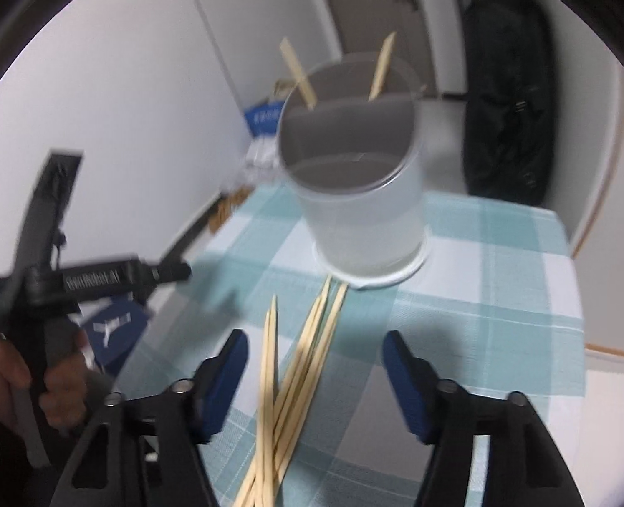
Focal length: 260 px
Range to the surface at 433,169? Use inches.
about 41.6 in
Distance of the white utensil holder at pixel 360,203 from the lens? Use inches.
about 6.2 in
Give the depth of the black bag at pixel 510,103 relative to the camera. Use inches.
about 9.5 in
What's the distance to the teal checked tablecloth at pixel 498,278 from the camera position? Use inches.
about 7.5 in
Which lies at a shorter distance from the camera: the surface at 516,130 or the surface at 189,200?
the surface at 516,130
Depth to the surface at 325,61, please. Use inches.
about 72.5 in
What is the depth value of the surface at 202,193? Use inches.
about 45.9 in
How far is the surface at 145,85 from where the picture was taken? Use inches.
about 29.4 in
